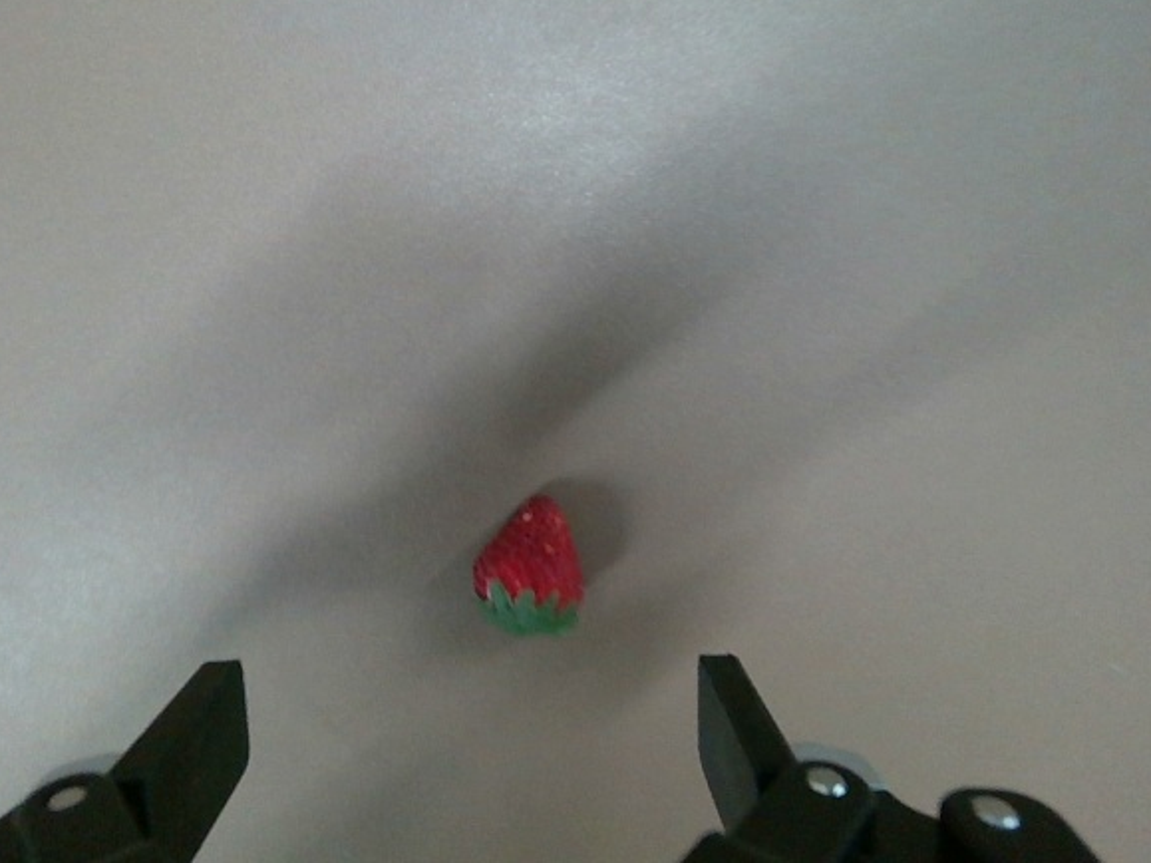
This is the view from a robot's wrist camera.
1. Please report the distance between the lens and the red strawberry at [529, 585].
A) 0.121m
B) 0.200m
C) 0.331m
B
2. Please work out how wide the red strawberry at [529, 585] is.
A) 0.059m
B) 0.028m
B
